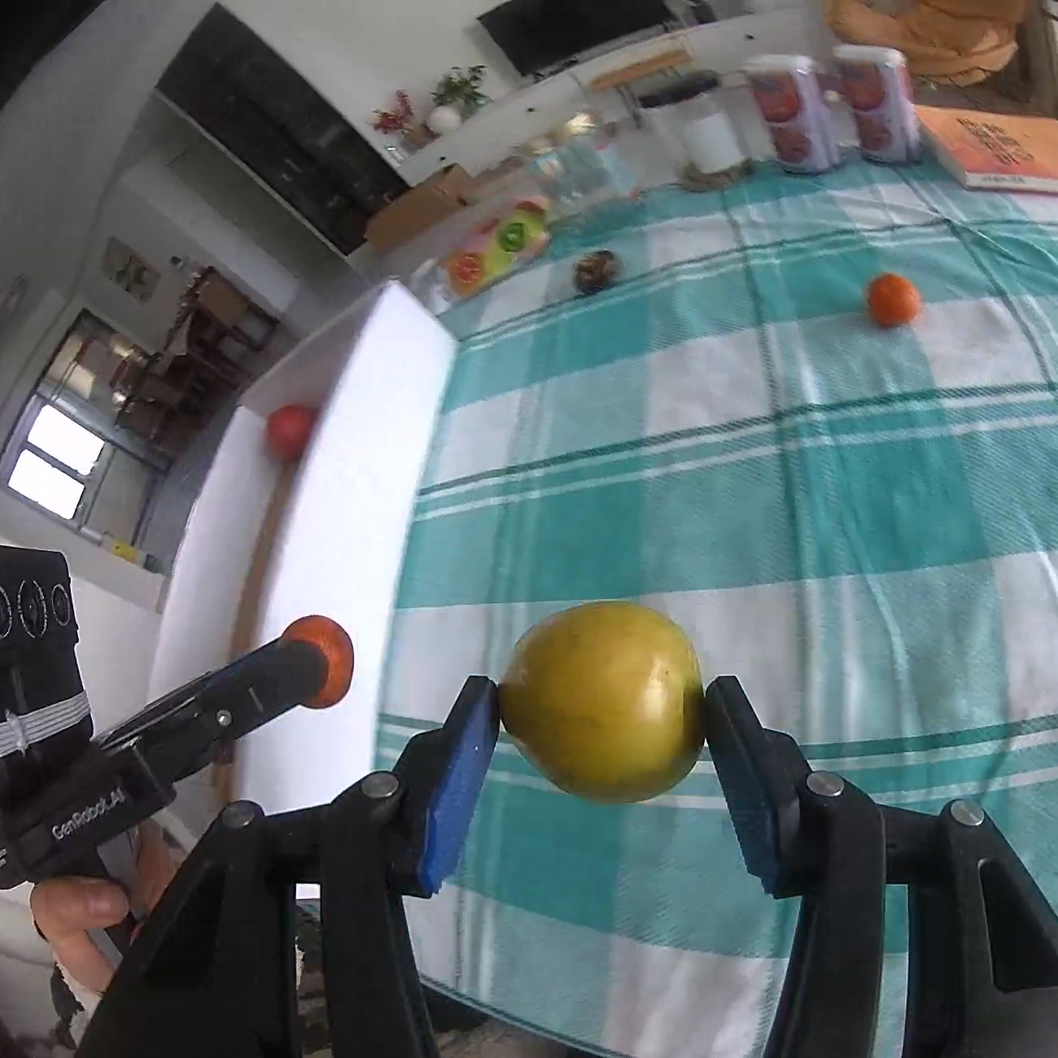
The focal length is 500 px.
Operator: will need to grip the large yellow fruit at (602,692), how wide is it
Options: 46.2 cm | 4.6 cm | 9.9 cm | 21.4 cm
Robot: 4.6 cm
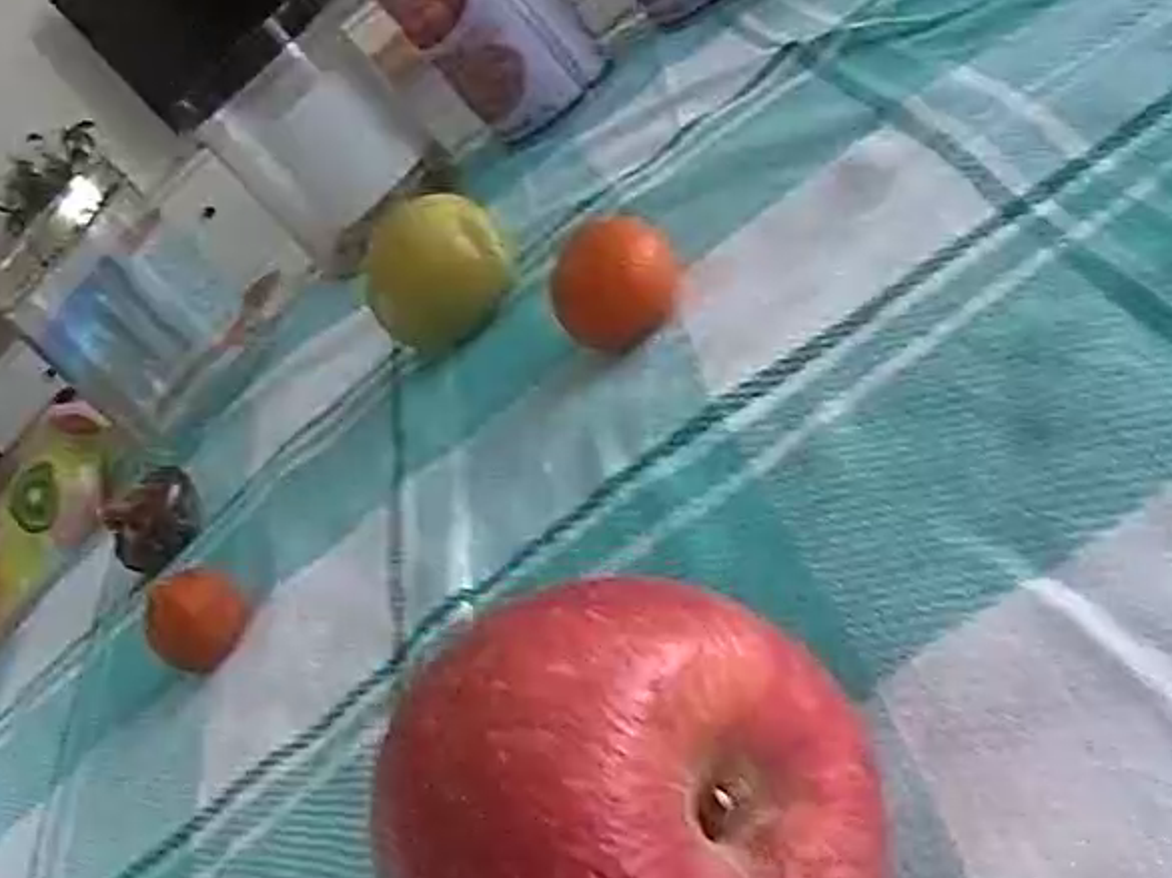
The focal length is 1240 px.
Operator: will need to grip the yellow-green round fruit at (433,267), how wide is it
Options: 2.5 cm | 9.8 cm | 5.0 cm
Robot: 5.0 cm
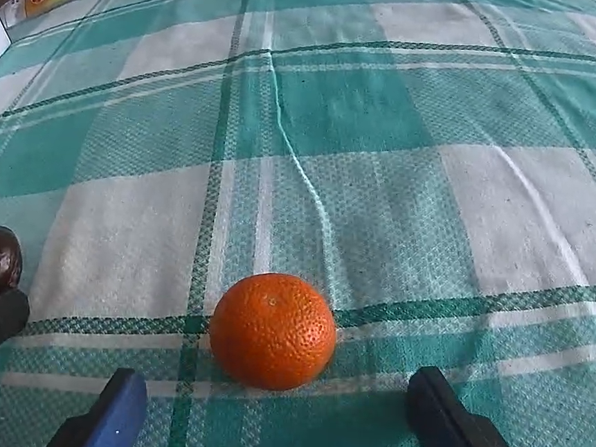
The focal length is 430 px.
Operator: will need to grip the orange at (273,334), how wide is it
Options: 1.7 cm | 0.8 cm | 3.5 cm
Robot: 3.5 cm
